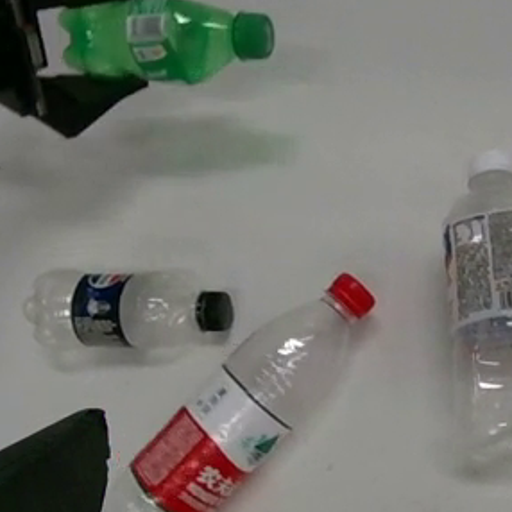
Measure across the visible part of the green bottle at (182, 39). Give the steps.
Real span ≈ 15.3 cm
Opposite edges: (65, 30), (272, 46)
Apparent span = √((272 - 65)² + (46 - 30)²) = 208 px
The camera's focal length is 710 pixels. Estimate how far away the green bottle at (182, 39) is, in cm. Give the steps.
Distance = focal length · real span / apparent span = 710 · 15.3 / 208 = 52.2 cm
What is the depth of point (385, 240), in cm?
51.9
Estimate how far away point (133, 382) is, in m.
0.546
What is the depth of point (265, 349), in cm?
47.3
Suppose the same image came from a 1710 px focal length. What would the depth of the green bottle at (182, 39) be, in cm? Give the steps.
Distance = focal length · real span / apparent span = 1710 · 15.3 / 208 = 125.8 cm
